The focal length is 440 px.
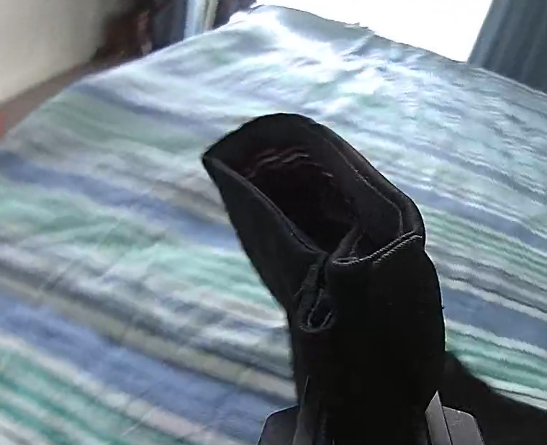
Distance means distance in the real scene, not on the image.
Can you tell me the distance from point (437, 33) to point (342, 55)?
1537 mm

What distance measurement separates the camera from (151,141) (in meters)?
0.589

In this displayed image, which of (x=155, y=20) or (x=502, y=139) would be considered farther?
(x=155, y=20)

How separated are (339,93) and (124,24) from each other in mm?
1934

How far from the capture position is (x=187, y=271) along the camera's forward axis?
0.417 metres

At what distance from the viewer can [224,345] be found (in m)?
0.350

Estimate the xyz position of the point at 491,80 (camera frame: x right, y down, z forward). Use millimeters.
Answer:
(730, -514, 1351)

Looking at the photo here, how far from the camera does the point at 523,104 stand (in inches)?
48.13

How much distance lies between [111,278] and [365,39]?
1280 mm

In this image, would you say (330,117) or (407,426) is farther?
(330,117)

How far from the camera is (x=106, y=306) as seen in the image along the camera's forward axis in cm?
36.2

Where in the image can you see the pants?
(331, 245)

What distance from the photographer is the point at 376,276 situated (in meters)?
0.078

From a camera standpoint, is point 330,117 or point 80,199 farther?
point 330,117

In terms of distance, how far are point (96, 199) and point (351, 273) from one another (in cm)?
45.7

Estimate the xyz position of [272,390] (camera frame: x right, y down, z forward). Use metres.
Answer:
(-0.004, 0.127, 0.321)

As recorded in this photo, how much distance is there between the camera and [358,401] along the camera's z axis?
0.286ft

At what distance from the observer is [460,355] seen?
1.250 ft
